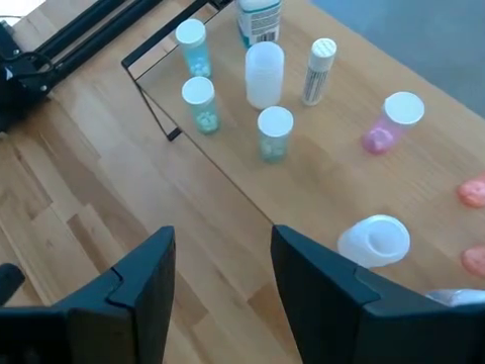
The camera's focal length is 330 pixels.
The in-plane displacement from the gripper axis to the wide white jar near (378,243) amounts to 107 millimetres right and 55 millimetres down.
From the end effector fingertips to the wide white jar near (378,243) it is 149 millimetres.
